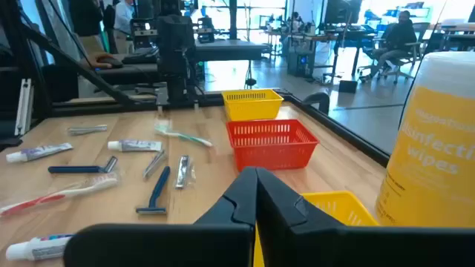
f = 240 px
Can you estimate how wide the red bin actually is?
14.2 cm, roughly.
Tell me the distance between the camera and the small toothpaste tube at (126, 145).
47.8 cm.
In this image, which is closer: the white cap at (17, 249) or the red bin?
The white cap, it seems.
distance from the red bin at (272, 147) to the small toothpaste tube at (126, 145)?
Roughly 28.8 cm.
